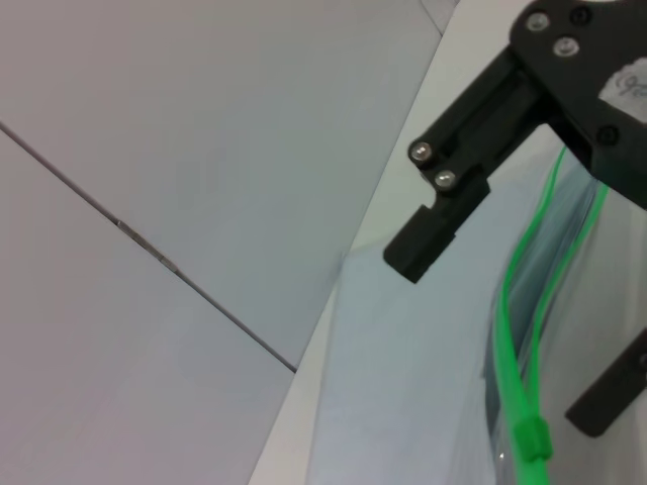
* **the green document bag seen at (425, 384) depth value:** 14.4 in.
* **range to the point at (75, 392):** 13.2 in.
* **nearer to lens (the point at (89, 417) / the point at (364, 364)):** The point at (89, 417).
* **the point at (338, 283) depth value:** 19.6 in.
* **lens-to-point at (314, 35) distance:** 19.9 in.
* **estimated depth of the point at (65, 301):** 13.2 in.
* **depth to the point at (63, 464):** 12.9 in.
